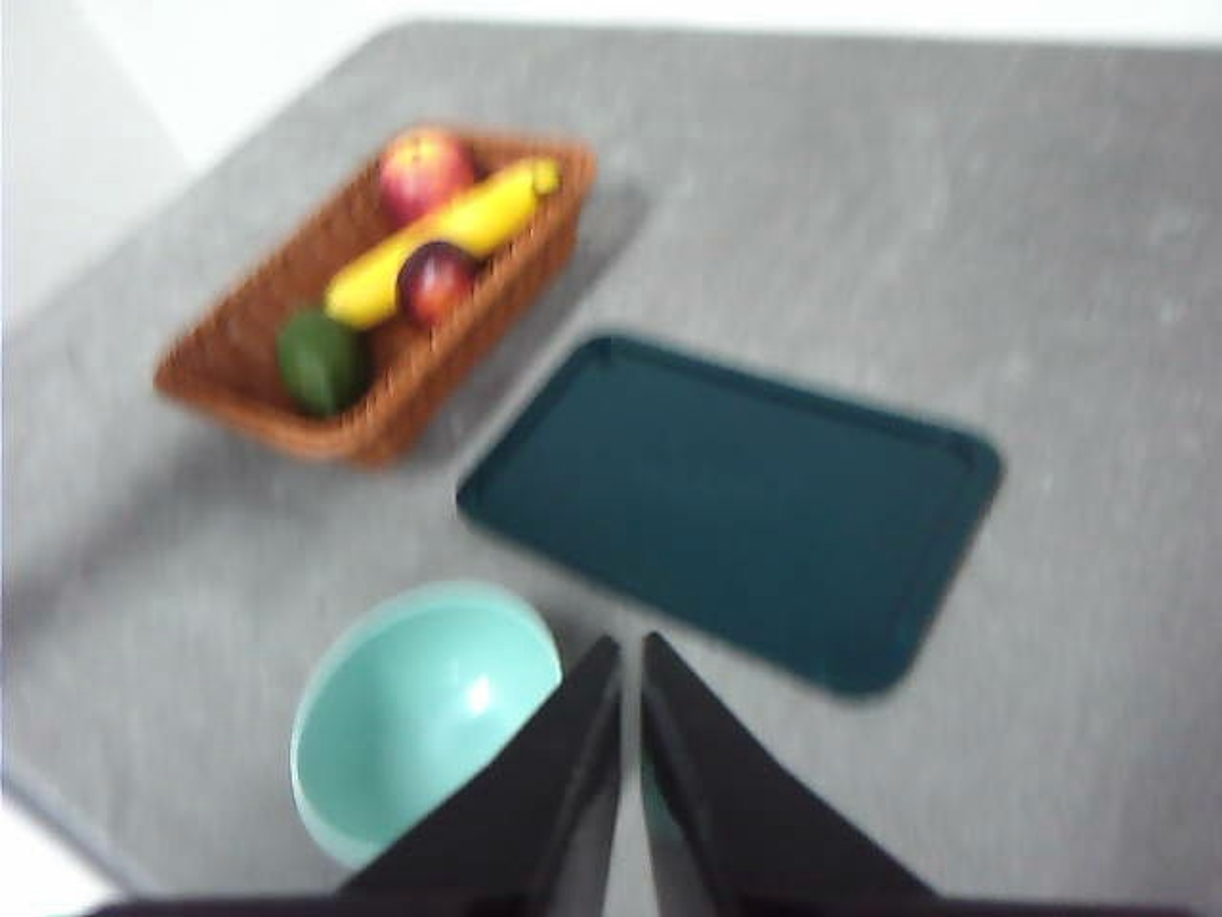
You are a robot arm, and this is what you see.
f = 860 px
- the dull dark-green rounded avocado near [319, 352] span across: 5.6cm
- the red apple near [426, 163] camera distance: 60.6cm
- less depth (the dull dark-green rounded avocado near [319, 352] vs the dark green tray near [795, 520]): the dark green tray
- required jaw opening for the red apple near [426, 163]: 6.9cm
